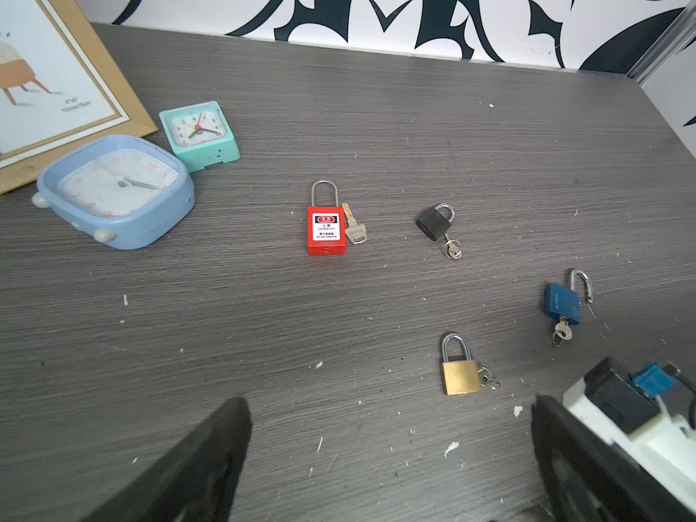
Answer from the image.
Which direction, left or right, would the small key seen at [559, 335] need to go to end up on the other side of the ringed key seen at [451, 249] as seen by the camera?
left

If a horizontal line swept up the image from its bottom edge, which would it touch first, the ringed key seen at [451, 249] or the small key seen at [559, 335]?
the small key

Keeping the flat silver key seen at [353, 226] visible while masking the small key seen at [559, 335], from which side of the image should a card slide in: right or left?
right

